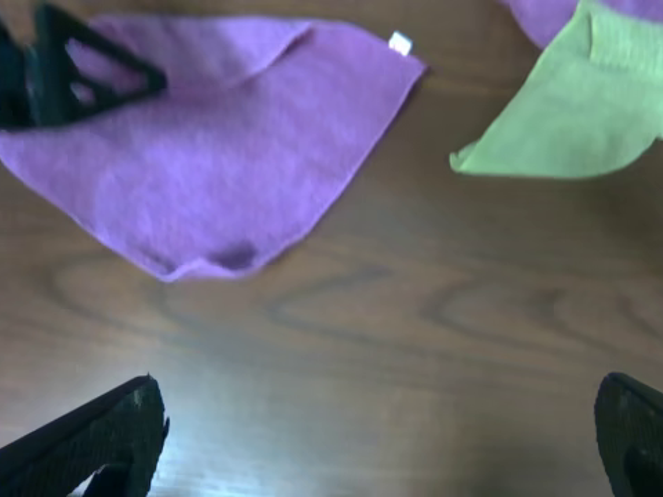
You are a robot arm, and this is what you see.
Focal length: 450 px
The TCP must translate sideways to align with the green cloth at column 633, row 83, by 23.8 cm to the right.
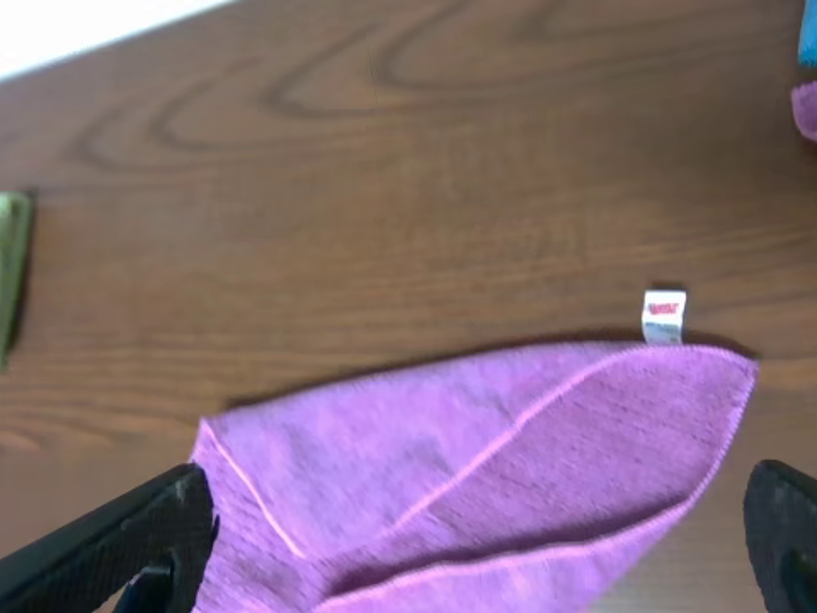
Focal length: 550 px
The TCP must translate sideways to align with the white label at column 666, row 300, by 10.5 cm to the right.
